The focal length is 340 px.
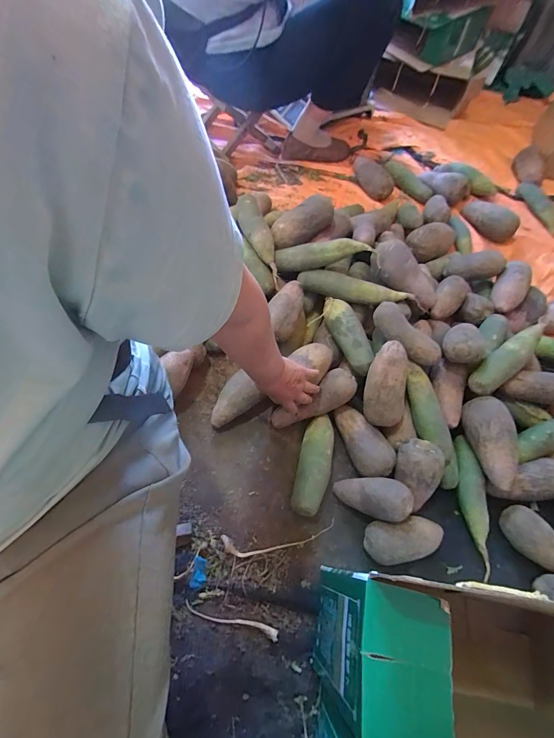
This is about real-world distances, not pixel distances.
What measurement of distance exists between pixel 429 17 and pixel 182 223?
143.0 centimetres

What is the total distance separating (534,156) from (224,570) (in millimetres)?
1468

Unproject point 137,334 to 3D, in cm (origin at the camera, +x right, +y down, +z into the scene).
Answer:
(-7.3, -1.8, 17.8)

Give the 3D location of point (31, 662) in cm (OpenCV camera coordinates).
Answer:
(-15.6, 18.6, 21.8)

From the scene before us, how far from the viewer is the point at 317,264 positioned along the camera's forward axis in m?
0.732

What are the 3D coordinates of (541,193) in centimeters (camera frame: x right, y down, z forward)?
(80.2, -53.5, 105.6)

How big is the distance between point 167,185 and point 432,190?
1.137 metres

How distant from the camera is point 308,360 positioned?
65.3 cm

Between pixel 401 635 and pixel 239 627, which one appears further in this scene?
pixel 239 627

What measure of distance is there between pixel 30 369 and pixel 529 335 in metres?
0.846

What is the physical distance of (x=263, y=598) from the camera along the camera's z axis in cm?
58.0

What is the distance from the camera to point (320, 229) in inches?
29.31

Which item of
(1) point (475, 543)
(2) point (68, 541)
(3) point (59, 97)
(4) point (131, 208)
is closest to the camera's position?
(3) point (59, 97)

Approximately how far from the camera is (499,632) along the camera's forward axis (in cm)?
56.9

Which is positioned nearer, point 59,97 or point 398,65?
point 59,97

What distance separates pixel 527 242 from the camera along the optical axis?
1.000 m

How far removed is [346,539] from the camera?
627mm

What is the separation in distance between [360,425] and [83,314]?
0.603m

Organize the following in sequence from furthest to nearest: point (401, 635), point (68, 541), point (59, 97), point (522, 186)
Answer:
point (522, 186)
point (401, 635)
point (68, 541)
point (59, 97)

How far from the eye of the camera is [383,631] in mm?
359

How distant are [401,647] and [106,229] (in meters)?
0.441

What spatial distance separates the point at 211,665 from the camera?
0.534 m

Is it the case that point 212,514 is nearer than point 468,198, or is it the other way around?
point 212,514
